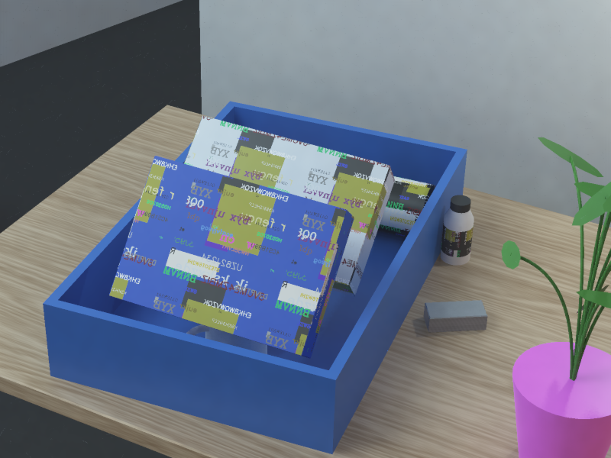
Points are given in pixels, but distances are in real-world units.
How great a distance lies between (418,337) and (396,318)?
4.9 centimetres

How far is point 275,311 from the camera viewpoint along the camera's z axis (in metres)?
1.70

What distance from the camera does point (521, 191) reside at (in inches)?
92.42

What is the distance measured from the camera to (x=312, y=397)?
165.1cm

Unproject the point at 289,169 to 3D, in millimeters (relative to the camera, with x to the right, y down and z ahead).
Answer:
(-23, -83, 1899)

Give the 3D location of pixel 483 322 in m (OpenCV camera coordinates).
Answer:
(0.249, 0.131, 1.899)

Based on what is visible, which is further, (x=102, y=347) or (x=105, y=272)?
(x=105, y=272)

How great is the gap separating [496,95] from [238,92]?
51.4 cm

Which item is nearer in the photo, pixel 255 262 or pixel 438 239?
pixel 255 262

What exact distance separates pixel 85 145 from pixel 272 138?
2.10 m

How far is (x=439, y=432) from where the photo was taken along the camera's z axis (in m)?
1.73

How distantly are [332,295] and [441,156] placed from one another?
0.991 feet

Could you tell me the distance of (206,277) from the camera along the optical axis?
1.72 meters

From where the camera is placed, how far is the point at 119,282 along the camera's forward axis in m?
1.75

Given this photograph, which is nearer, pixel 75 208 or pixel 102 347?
pixel 102 347

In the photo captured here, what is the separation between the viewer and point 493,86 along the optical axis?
89.46 inches

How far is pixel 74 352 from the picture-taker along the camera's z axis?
1762mm
